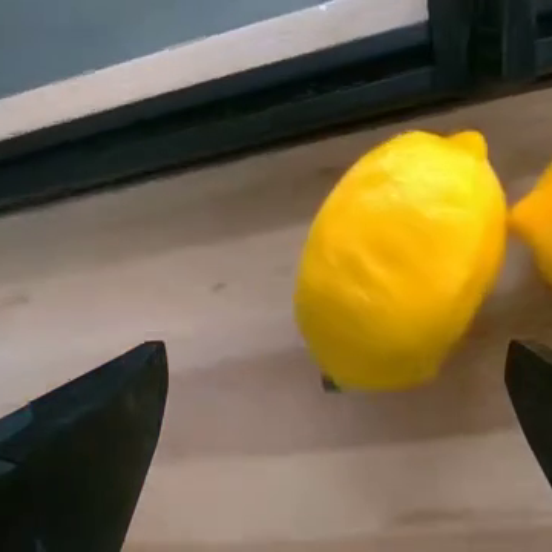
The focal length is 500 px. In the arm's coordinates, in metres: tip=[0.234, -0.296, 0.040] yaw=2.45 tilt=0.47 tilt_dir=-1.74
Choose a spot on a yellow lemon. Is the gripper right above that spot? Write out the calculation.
Yellow lemon: at (402, 255)
Where the gripper would land: (357, 358)
Gap right in the image ~ 0.011 m
Gap up in the image ~ 0.025 m
Image right, in the arm's axes = (cos(yaw), sin(yaw)) = (cos(2.45), sin(2.45)) = (-0.770, 0.638)
Image up, in the arm's axes = (-sin(yaw), cos(yaw)) = (-0.638, -0.770)
Move = gap right * image right + gap up * image up = 0.011 * (-0.770, 0.638) + 0.025 * (-0.638, -0.770) = (-0.024, -0.012) m
Target = tip + move = (0.234, -0.296) + (-0.024, -0.012) = (0.210, -0.308) m
Distance to move = sqrt((-0.024)**2 + (-0.012)**2) = 0.027 m
Lined up (within 0.02 m)? 0.027 >= 0.02, so no
